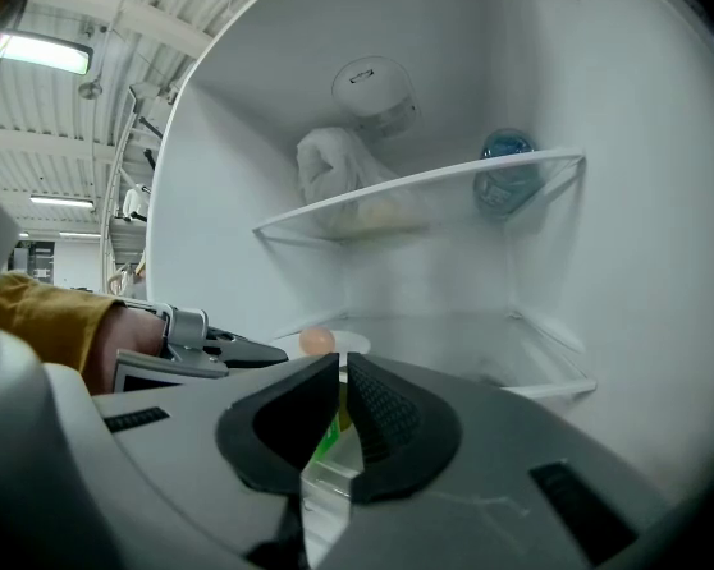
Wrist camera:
distance from camera to the spot at (x=500, y=143): 7 inches
the spot at (x=175, y=350)–the fridge near (x=252, y=159) distance: 12 inches
the spot at (x=252, y=315) depth estimate: 11 inches
the spot at (x=402, y=125) vs the fridge near (x=252, y=159) closest: The fridge near (x=252, y=159)
the spot at (x=282, y=327) camera distance: 13 inches
the spot at (x=435, y=350) distance from the spot at (x=282, y=327): 13 inches
